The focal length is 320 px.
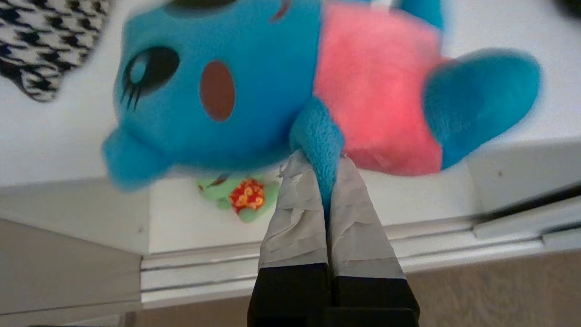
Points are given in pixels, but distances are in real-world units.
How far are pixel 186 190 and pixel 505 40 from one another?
2.057 feet

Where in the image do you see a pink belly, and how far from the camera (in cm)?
(379, 89), 11.5 cm

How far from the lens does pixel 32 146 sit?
24.8 centimetres

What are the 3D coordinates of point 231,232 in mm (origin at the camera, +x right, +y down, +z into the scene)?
(-131, 150, 706)

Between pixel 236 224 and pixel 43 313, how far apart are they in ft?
1.265

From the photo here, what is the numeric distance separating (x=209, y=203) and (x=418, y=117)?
25.97 inches

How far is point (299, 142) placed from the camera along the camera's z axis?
116 millimetres

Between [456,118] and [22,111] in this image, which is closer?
[456,118]

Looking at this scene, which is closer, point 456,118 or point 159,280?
point 456,118

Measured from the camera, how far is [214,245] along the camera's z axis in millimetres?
693

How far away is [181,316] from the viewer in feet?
2.285

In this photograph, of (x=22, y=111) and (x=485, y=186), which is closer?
(x=22, y=111)

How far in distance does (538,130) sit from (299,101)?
0.993ft

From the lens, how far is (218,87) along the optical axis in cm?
11.5

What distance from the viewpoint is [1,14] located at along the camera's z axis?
0.672ft

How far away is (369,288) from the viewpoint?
77 millimetres

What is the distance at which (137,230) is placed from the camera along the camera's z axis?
2.064 feet

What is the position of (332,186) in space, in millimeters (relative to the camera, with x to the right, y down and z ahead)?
(14, 7, 109)
